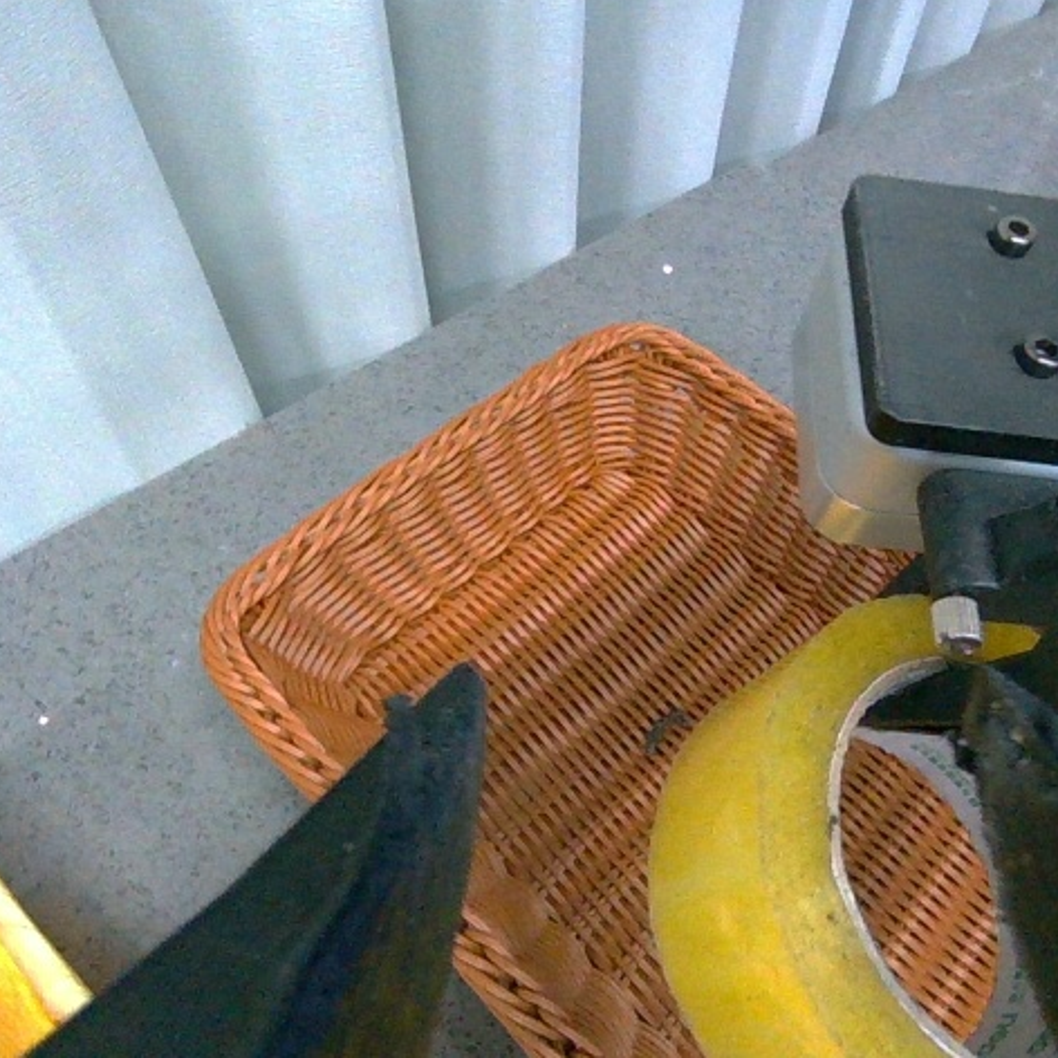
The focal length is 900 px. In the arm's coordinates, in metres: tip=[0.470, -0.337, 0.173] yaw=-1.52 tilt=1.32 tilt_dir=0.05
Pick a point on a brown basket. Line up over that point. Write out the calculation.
Brown basket: pixel (597, 541)
Going straight down, the gripper lands at: (682, 893)
Offset right in the picture ≈ -0.018 m
Offset up in the picture ≈ 0.231 m
Picture right, in the arm's axes = (cos(yaw), sin(yaw)) = (cos(-1.52), sin(-1.52)) = (0.051, -0.999)
Picture up, in the arm's axes = (-sin(yaw), cos(yaw)) = (0.999, 0.051)
Move = offset right × picture right + offset up × picture up = -0.018 × (0.051, -0.999) + 0.231 × (0.999, 0.051) = (0.230, 0.030) m
Goal = tip + move = (0.470, -0.337) + (0.230, 0.030) = (0.700, -0.307) m
Length of the move = √(0.230² + 0.030²) = 0.232 m
Lined up to begin with (within 0.02 m)? 0.232 ≥ 0.02, so no
